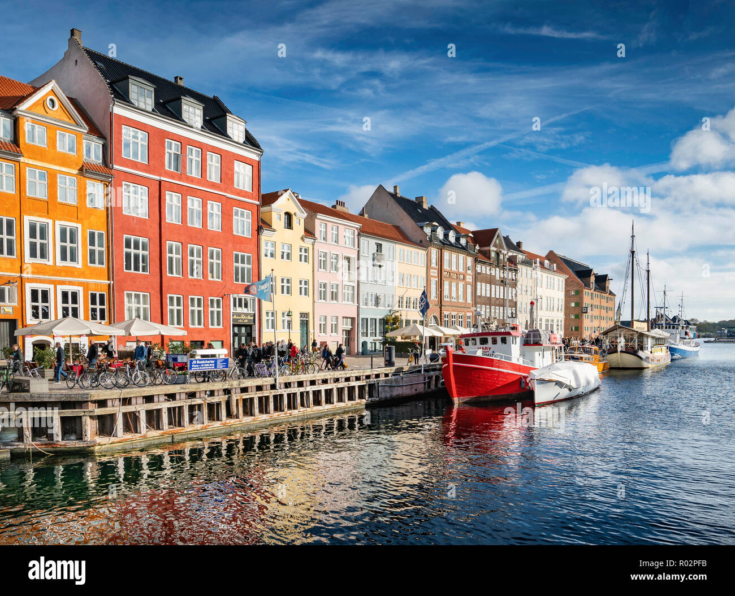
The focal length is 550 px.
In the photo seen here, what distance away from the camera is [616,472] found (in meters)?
19.6

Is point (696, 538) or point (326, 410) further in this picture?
point (326, 410)

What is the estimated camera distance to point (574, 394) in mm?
41812

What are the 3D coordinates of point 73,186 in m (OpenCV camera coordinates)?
(-17.08, -6.51, 32.09)

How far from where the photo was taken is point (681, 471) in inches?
782

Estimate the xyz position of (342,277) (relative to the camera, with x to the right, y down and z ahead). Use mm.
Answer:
(-2438, -2074, 54719)

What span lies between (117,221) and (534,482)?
93.7ft

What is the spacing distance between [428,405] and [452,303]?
118ft

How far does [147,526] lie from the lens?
1377cm

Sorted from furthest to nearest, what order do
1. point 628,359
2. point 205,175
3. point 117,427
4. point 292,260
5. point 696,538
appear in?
point 628,359 > point 292,260 > point 205,175 > point 117,427 > point 696,538

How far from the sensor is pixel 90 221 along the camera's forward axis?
32.8 m

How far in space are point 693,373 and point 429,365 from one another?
40.8m

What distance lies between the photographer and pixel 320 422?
97.1ft

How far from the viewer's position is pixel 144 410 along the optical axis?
2298 cm

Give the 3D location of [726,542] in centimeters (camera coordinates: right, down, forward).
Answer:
(872, 594, 1342)

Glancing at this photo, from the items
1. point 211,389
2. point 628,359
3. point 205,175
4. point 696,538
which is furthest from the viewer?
point 628,359

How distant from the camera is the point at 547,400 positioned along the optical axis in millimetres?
38531

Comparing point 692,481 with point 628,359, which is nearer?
point 692,481

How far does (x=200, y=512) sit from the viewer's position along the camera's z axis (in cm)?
1485

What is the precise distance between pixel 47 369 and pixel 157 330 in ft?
16.4

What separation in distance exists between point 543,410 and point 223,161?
95.9ft

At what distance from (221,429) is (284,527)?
12785mm
